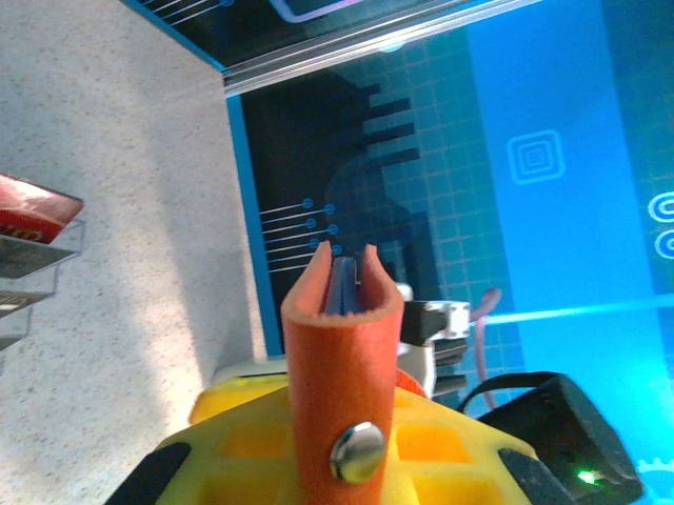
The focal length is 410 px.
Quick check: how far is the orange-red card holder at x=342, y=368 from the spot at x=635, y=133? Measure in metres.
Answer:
Around 0.733 metres.
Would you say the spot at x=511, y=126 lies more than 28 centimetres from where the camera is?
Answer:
Yep.
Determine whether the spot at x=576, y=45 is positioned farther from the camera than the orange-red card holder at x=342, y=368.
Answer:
Yep.
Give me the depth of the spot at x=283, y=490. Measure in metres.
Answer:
Around 0.057 metres.
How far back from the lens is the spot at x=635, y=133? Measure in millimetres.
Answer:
Around 599 millimetres.
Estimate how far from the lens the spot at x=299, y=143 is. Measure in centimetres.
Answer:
Around 75.6 centimetres.
